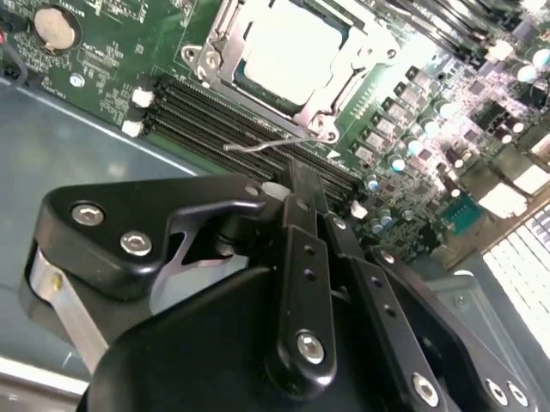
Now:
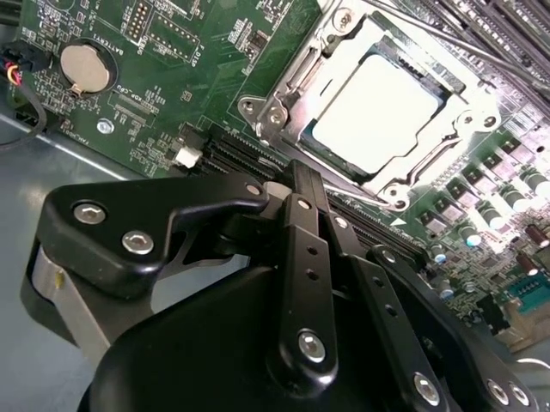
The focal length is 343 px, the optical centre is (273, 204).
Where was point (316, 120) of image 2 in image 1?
[245, 61]
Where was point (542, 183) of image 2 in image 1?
[445, 105]
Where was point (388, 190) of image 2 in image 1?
[315, 122]
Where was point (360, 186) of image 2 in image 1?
[292, 119]
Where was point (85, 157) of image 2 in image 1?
[63, 108]
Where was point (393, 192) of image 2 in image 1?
[320, 123]
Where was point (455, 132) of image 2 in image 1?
[363, 65]
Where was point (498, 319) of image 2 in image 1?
[433, 241]
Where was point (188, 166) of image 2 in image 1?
[143, 106]
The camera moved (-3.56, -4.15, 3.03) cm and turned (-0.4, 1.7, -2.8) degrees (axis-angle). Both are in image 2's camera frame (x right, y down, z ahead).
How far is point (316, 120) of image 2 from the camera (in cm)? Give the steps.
Same point in image 1: (245, 61)
Lens distortion: small
Without the rotation = (245, 61) rotated by (0.4, -1.7, 2.8) degrees = (242, 56)
Parallax in x = 242 - 316 = -74 px
Pixels from centre = 242 - 273 = -31 px
Depth = (focal length * move right - pixels from centre * move ahead) / parallax = (343 * (-3.56) - (-31) * 3.03) / (-74) = (-1221.08 - (-93.93)) / (-74) = -1127.15 / (-74) = 15.2 cm
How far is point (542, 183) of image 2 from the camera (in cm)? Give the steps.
Same point in image 1: (445, 105)
Lens distortion: small
Without the rotation = (445, 105) rotated by (0.4, -1.7, 2.8) degrees = (437, 112)
Parallax in x = 437 - 542 = -105 px
Pixels from centre = 437 - 273 = 164 px
Depth = (focal length * move right - pixels from centre * move ahead) / parallax = (343 * (-3.56) - 164 * 3.03) / (-105) = (-1221.08 - 496.92) / (-105) = -1718 / (-105) = 16.4 cm
